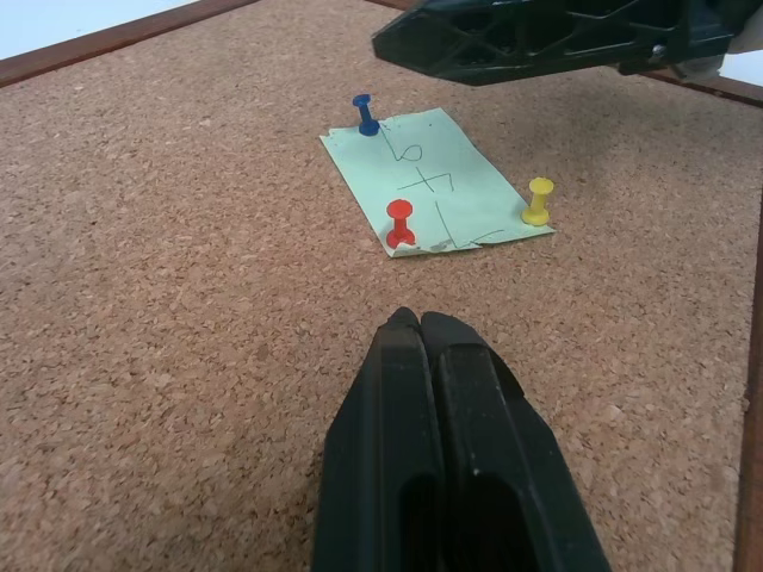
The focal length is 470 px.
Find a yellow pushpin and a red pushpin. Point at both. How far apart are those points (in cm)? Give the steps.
Yellow pushpin: at (533, 215), depth ≈ 14.0 cm
Red pushpin: at (398, 209), depth ≈ 12.5 cm
Offset in the image plane ≈ 4.1 cm
Depth offset = 14.0 - 12.5 = 1.5 cm
Distance = sqrt(offset in the image plane^2 + depth offset^2) = sqrt(4.1^2 + 1.5^2) = 4.4 cm
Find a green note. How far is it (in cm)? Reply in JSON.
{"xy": [422, 161], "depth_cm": 16.2}
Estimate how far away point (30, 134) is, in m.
0.16
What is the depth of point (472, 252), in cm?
13.3
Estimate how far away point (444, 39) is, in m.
0.13
